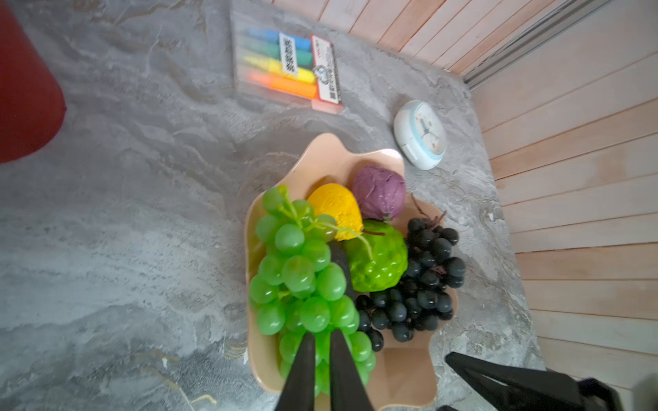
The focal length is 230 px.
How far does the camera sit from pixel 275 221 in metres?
0.154

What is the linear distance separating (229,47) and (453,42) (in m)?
0.483

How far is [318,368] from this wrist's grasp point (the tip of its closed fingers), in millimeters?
64

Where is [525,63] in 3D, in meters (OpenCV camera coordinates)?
(0.479, -0.326, 0.544)

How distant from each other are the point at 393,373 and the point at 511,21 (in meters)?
0.661

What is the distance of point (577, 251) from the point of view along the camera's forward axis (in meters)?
0.516

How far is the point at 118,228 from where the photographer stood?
0.176 m

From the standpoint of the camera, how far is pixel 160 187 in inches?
7.69

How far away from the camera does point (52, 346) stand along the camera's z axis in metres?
0.148

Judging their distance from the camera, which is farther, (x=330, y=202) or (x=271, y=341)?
(x=330, y=202)

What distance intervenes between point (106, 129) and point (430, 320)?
1.068 ft

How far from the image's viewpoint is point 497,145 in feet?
2.004

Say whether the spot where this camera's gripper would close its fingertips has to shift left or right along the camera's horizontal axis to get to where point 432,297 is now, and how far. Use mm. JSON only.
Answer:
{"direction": "right", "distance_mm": 107}

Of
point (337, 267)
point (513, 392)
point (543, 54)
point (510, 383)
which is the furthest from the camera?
point (543, 54)

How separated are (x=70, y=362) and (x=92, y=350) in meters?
0.011

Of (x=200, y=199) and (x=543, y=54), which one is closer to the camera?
(x=200, y=199)

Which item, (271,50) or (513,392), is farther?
(271,50)

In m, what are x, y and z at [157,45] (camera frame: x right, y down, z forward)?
(-0.155, -0.145, 0.216)

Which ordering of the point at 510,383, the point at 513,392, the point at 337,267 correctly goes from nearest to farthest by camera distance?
1. the point at 337,267
2. the point at 510,383
3. the point at 513,392

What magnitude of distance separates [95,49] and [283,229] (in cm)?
21.8

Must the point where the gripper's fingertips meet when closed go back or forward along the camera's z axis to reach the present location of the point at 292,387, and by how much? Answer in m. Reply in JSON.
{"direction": "back", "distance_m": 0.029}

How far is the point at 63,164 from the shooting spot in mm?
167

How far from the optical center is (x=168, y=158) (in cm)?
20.3

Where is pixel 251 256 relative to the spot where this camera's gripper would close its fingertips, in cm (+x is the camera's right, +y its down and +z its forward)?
(-5.0, -2.1, 6.9)

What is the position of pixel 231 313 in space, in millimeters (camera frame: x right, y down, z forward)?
(-81, 85, 205)

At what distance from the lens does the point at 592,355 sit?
0.515 meters

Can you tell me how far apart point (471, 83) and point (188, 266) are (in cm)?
76.1
